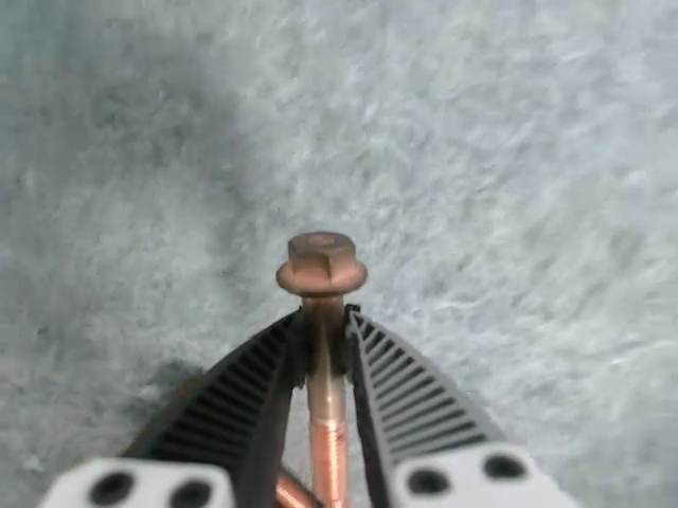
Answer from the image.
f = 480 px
- Has the surface at (609, 203) got more than 0.4 m of space between it and the camera?
- no
- Has the surface at (495, 493) got more than 0.05 m of space between it and the camera?
- yes
- Has the surface at (515, 265) got more than 0.3 m of space between it and the camera?
- no
- Has the surface at (147, 169) got more than 0.4 m of space between it and the camera?
- no
- Has the surface at (604, 372) got more than 0.08 m of space between it and the camera?
- yes
- Has the surface at (274, 247) got more than 0.09 m of space between it and the camera?
- yes
